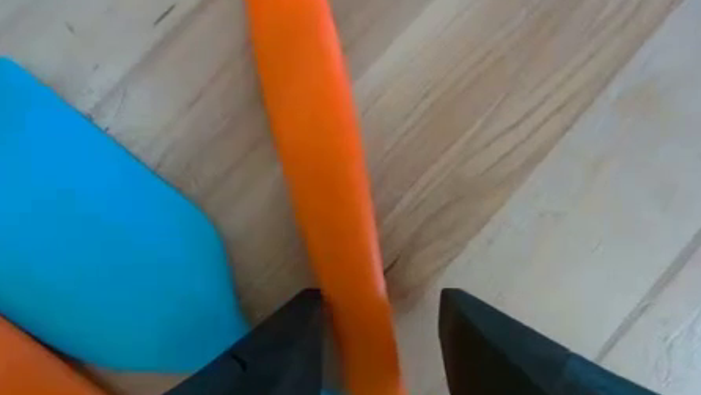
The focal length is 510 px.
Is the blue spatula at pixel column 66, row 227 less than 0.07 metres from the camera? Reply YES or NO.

NO

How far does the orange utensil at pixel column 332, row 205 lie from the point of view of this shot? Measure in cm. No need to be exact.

9 centimetres

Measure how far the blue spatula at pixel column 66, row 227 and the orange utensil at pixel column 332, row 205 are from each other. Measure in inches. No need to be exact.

2 inches

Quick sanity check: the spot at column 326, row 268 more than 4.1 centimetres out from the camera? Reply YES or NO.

YES

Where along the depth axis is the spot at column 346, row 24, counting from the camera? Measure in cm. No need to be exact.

10 centimetres

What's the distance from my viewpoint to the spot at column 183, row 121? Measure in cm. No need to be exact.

9 centimetres

